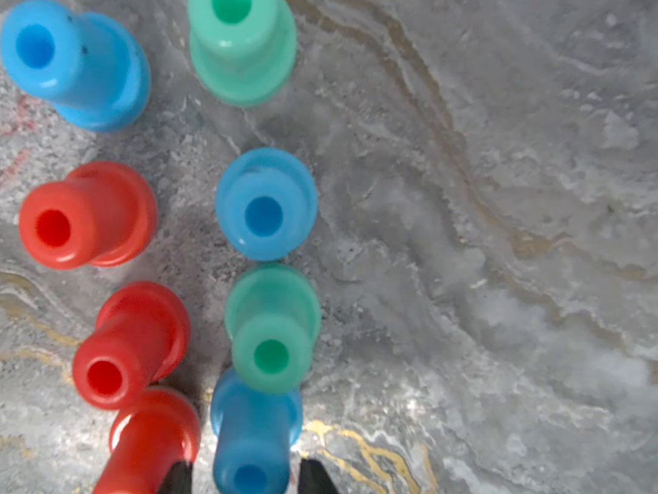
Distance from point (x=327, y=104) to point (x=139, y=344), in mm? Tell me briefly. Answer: The segment joining point (x=139, y=344) and point (x=327, y=104) has a length of 75 mm.
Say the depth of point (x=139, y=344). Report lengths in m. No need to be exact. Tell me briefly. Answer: Seen from the camera, point (x=139, y=344) lies at a depth of 0.09 m.
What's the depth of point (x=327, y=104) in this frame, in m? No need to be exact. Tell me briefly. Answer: Relative to the camera, point (x=327, y=104) sits at a depth of 0.11 m.
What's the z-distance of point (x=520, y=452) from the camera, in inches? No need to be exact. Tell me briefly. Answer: The depth of point (x=520, y=452) is 5 in.
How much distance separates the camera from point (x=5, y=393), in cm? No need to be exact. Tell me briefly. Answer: The distance between the lens and point (x=5, y=393) is 11 cm.
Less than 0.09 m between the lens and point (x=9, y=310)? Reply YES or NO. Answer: NO
